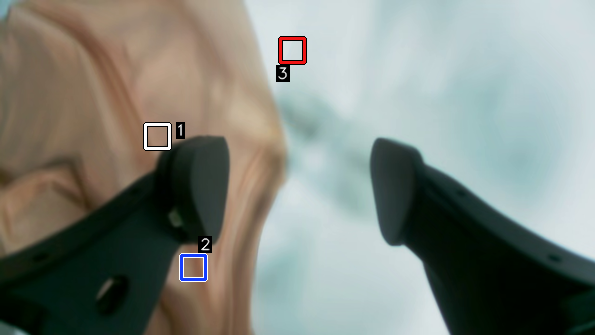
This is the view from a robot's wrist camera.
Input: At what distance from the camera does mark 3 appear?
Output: roughly 20.0 centimetres
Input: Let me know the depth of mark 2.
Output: roughly 19.6 centimetres
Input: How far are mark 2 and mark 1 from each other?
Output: roughly 11.4 centimetres
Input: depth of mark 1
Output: roughly 22.0 centimetres
